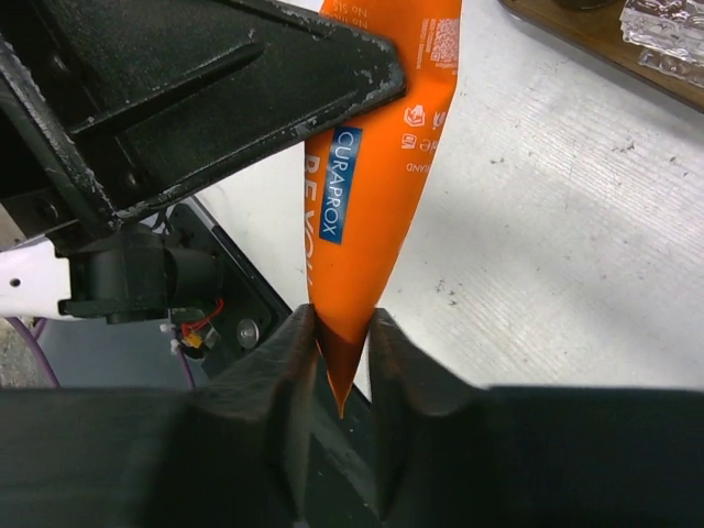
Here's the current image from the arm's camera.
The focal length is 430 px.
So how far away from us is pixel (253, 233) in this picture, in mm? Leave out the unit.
453

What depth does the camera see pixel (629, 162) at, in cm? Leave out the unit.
26.8

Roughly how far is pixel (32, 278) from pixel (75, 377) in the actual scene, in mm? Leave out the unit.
405

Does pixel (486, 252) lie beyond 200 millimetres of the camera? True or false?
true

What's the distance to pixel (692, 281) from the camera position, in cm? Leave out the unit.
25.0

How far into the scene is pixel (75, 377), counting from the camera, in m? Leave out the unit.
0.660

